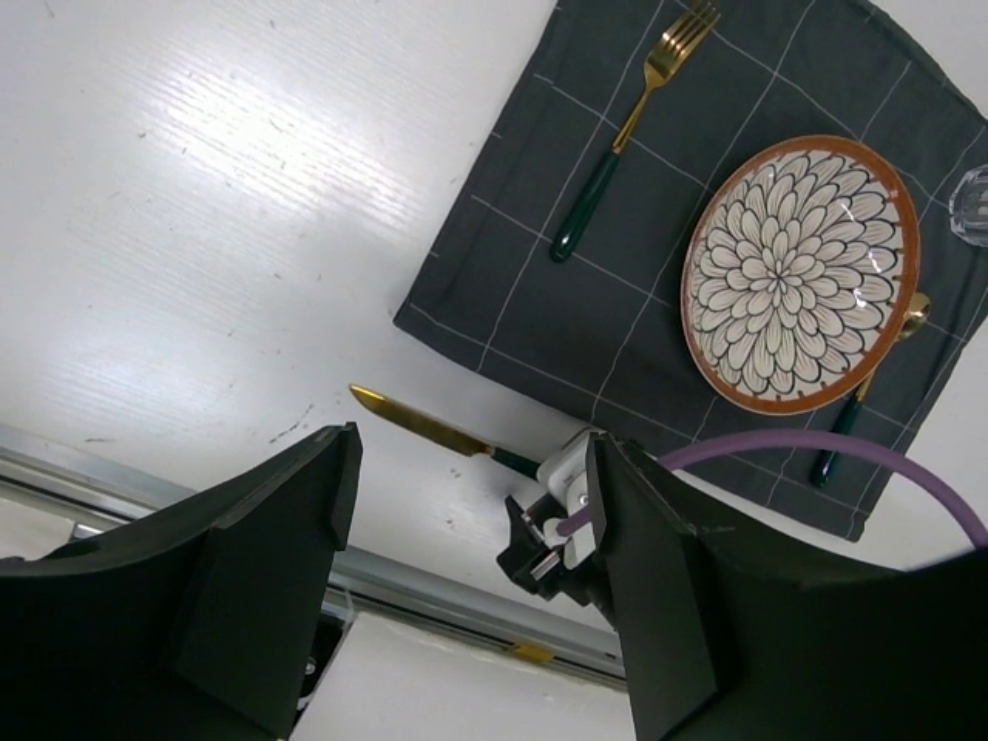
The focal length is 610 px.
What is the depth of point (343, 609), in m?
0.461
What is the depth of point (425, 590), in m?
0.482
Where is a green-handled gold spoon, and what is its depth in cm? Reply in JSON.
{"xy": [917, 315], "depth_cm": 50.7}
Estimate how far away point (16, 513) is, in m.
0.385
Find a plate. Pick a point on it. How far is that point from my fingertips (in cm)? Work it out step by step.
Where the fingertips would meet: at (469, 444), depth ≈ 14.9 cm
Plate: at (800, 270), depth ≈ 47.6 cm
Forward = object depth − fingertip depth = 47.6 − 14.9 = 32.7 cm
Right of the fingertips ≈ 24.8 cm
Down from the fingertips ≈ -10.0 cm
Total distance = √(forward² + right² + down²) = √(32.7² + 24.8² + (-10.0)²) = 42.2 cm
